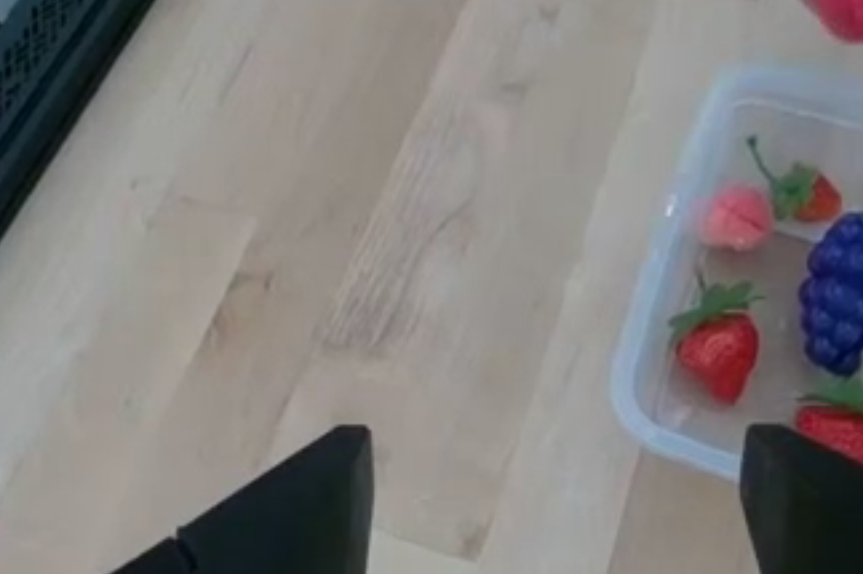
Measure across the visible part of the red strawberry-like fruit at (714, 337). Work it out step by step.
Physical size ~ 4.0 cm
Edges: (698, 378), (736, 284)
Apparent size = sqrt((736 - 698)**2 + (378 - 284)**2) = 101 px
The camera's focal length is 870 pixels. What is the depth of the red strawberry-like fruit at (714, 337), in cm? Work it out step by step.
Distance = focal length * physical size / apparent size = 870 * 4.0 / 101 = 34.5 cm
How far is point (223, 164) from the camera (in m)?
0.41
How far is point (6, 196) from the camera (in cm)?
39.1
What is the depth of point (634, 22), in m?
0.43
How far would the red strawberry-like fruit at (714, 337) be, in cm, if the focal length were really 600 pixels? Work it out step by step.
Distance = focal length * physical size / apparent size = 600 * 4.0 / 101 = 23.8 cm
